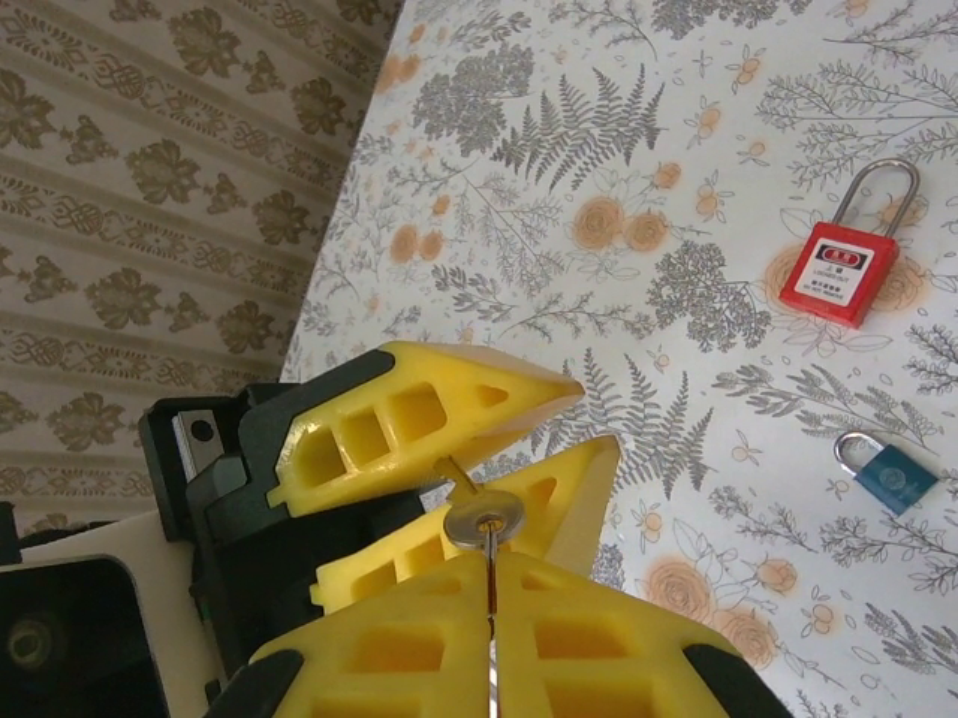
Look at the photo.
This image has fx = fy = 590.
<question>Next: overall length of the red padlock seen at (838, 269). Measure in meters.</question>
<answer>Around 0.090 meters long.</answer>
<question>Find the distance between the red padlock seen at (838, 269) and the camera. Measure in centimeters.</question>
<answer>Close to 29.5 centimeters.</answer>
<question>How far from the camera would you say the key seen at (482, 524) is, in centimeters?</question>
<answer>Estimated at 10.6 centimeters.</answer>
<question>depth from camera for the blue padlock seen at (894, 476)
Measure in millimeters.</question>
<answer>Depth: 271 millimeters.</answer>
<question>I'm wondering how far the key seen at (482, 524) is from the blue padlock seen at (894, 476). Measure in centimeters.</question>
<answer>It comes to 25.5 centimeters.</answer>
